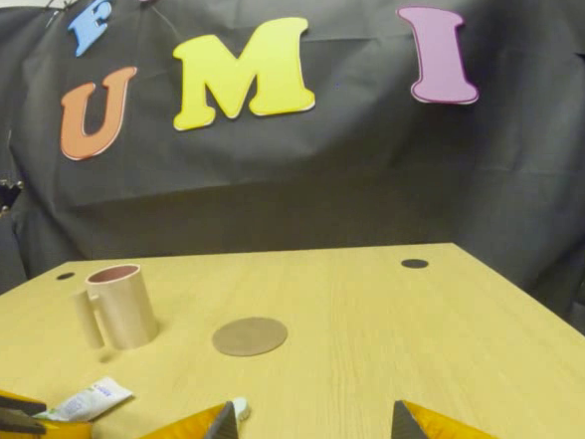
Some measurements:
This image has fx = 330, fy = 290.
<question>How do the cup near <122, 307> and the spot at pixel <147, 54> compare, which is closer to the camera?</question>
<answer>The cup near <122, 307>.</answer>
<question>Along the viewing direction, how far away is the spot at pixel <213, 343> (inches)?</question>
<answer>Approximately 13.9 inches.</answer>
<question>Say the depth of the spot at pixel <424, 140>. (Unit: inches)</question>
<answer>Approximately 25.0 inches.</answer>
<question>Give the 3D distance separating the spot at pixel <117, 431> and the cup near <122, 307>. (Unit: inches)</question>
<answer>Approximately 7.1 inches.</answer>
